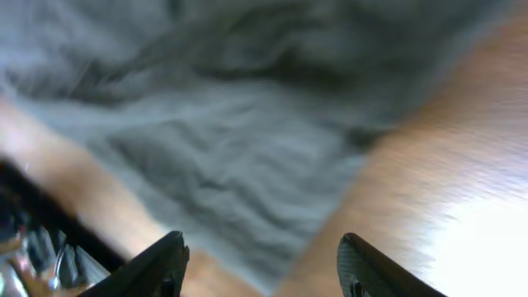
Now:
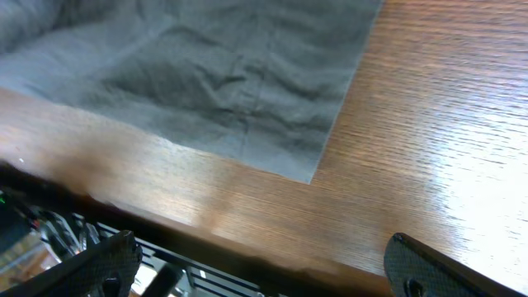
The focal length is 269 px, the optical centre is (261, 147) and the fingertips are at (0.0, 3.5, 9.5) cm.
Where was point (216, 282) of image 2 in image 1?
out of view
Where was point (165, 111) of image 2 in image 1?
[152, 189]
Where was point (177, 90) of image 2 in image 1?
[167, 174]
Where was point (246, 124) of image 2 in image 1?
[219, 230]
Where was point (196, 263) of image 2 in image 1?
out of view
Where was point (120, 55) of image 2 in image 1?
[128, 125]
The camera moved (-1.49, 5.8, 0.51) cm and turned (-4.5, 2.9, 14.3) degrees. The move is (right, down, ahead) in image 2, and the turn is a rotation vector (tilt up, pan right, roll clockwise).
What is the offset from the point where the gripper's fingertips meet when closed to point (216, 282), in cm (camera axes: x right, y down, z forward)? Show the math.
Match in image 1: out of view, so can't triangulate
Depth by eye ≈ 27.6 cm
Right of the camera ≈ -4.7 cm
Down from the camera ≈ 14.0 cm
Offset = (right, down, depth) - fingertips = (-4.7, 14.0, 27.6) - (0.0, 3.5, 9.5) = (-4.7, 10.5, 18.1) cm
Between the fingers? no
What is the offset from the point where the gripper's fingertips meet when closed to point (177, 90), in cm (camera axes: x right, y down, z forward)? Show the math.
Match in image 1: (167, 174)
Lens distortion: small
Corrected for the turn = (167, 174) rotated by (4.5, -2.9, -14.3) degrees = (160, 178)
Shift in y = 178 - 90 = 88 px
Pixels from centre = 178 - 147 = 31 px
Depth = (focal length · move down - pixels from centre · move ahead) / shift = (269 · 5.8 - 31 · 0.51) / 88 = (1560.2 - 15.81) / 88 = 1544.39 / 88 = 17.5 cm
Right of the camera = (x - centre x) · depth / focal length = (177 - 261) · 17.5 / 269 = -5.5 cm
Down from the camera = (y - centre y) · depth / focal length = (90 - 147) · 17.5 / 269 = -3.7 cm
Offset = (right, down, depth) - fingertips = (-5.5, -3.7, 17.5) - (0.0, 3.5, 9.5) = (-5.5, -7.2, 8.0) cm
Between the fingers? no
